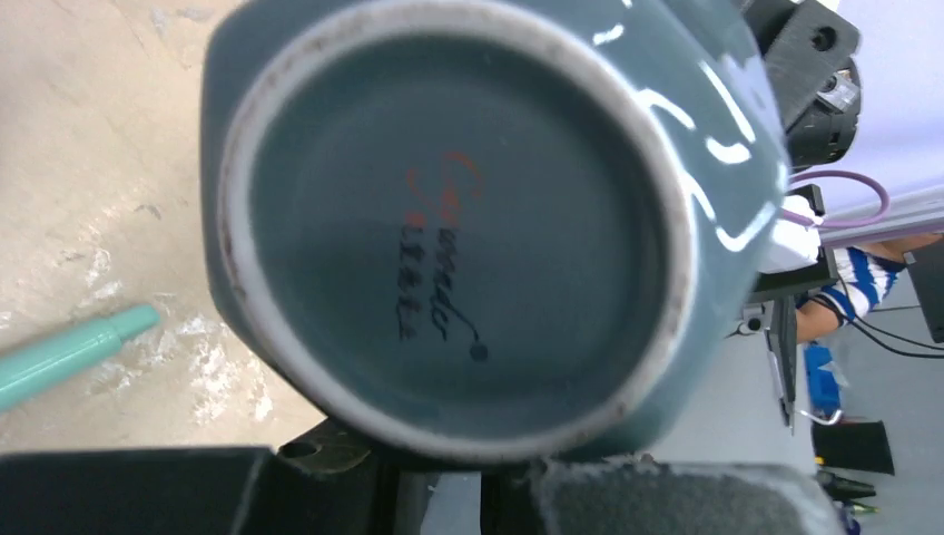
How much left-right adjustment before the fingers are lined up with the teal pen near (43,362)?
0.294 metres left, more or less.
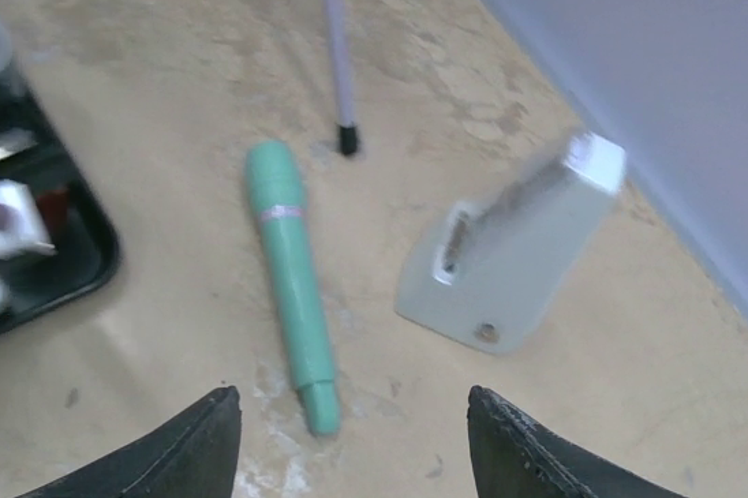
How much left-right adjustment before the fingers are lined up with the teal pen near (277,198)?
0.061 metres left, more or less.
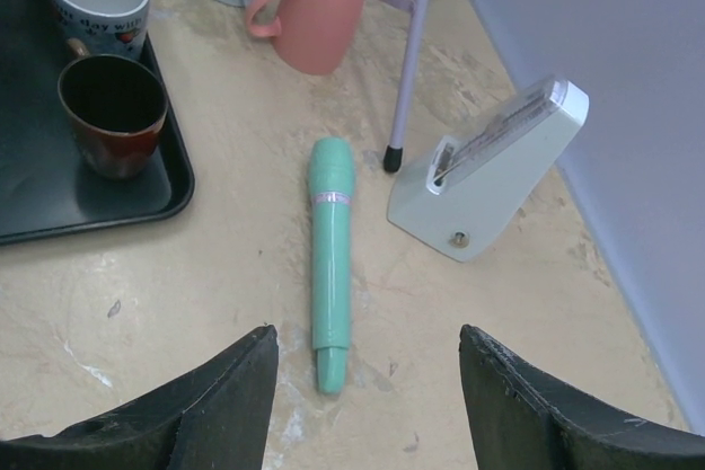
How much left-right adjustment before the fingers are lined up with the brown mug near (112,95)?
0.193 metres left, more or less.
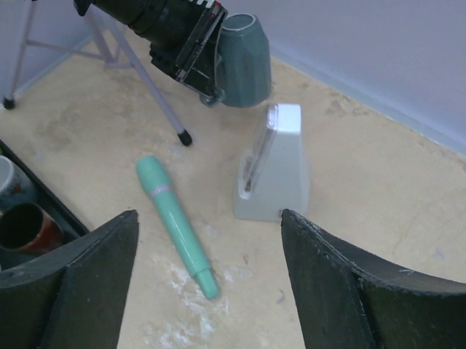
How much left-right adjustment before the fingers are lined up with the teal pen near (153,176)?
0.087 metres left, more or less.
